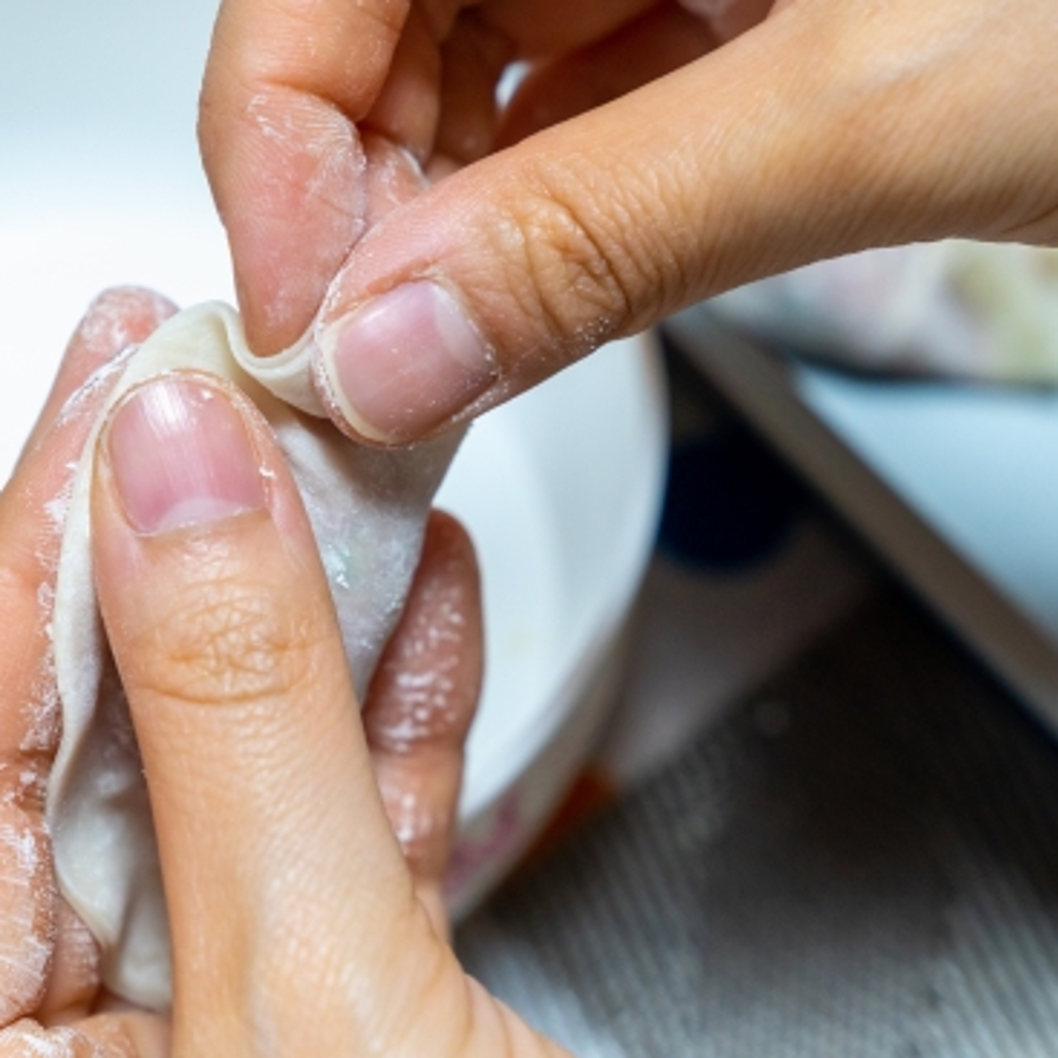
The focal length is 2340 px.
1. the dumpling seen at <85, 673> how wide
~3.5 centimeters
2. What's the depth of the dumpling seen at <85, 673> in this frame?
~23.9 centimeters
